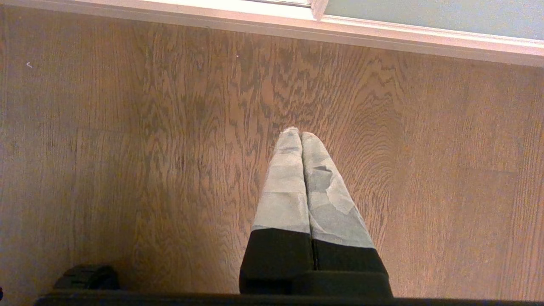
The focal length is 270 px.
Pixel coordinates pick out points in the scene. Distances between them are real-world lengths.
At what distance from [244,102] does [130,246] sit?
0.371 m

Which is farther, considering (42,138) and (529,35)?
(42,138)

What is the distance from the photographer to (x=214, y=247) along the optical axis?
556 mm

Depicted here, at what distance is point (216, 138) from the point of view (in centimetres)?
53.8

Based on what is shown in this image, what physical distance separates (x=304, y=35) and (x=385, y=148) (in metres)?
0.272

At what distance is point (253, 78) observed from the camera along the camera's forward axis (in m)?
0.530

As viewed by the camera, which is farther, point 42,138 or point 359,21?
point 42,138

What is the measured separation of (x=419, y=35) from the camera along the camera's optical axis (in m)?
0.460

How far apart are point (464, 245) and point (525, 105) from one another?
0.309m

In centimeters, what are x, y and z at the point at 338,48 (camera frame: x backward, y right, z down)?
(-52.5, 12.5, -20.3)

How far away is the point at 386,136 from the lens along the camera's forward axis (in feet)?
1.785

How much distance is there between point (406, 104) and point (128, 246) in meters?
0.623

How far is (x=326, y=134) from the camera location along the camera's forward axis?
1.773 feet

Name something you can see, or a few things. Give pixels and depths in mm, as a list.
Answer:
- wooden floor (128, 149): 537 mm

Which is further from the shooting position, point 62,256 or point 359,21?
point 62,256

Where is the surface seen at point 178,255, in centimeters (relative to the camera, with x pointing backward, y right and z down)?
(-55.6, -19.4, 20.6)

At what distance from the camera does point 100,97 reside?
1.730ft

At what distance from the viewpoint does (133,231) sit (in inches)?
21.67
